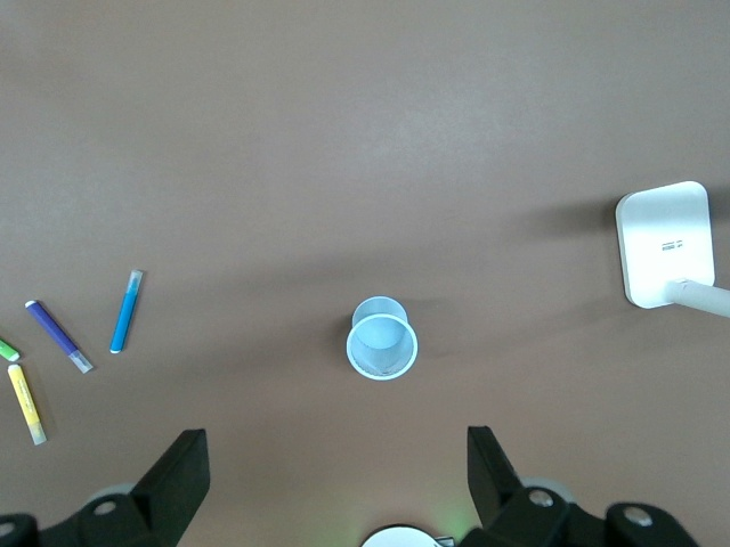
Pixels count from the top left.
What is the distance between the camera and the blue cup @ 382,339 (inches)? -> Approx. 25.4 in.
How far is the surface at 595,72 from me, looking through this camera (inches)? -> Approx. 23.2 in.
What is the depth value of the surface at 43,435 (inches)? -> Approx. 27.3 in.
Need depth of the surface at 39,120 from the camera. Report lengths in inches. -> Approx. 24.0 in.
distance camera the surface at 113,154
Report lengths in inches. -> Approx. 24.3 in.
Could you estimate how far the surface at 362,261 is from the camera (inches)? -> Approx. 25.3 in.
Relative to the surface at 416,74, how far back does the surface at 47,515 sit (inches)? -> Approx. 5.3 in.
